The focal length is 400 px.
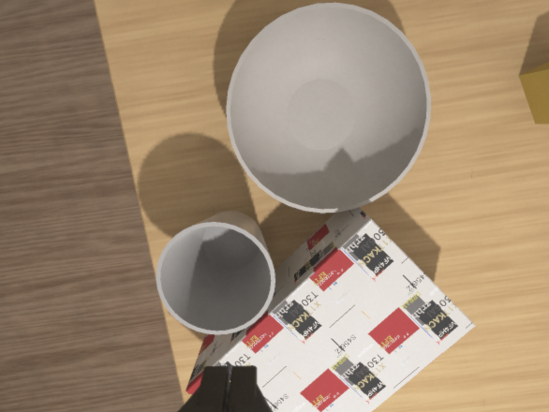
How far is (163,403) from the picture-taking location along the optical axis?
114.0cm

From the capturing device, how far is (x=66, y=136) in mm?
997

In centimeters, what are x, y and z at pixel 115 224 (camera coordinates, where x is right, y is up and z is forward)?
(-41.0, -4.8, 103.9)

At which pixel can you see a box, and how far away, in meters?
(340, 329), 0.297 meters

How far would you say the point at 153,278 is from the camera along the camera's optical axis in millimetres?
1067

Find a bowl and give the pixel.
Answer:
(328, 108)

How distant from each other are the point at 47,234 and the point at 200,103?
0.890m

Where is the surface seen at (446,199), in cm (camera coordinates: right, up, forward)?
(15.4, 0.5, 36.2)

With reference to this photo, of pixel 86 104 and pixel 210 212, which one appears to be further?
pixel 86 104

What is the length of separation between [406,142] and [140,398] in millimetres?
1124

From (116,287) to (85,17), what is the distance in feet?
2.203

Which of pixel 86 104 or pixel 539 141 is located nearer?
pixel 539 141

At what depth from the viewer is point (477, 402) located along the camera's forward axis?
15.80 inches

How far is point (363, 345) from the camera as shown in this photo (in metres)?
0.299

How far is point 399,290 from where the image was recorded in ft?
0.954

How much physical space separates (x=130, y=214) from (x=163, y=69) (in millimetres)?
756

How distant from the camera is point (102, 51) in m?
0.958

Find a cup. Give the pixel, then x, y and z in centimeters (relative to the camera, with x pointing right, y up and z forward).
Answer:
(216, 274), at (-5.1, -6.1, 35.8)

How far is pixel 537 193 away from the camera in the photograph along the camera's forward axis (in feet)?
1.180
